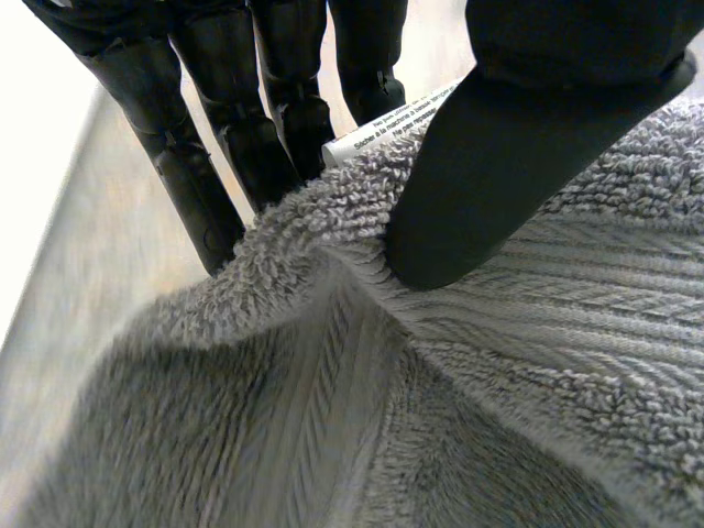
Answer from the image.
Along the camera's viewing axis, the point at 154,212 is 25 inches out.
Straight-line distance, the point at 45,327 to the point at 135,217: 7 inches.
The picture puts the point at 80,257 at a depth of 23 inches.
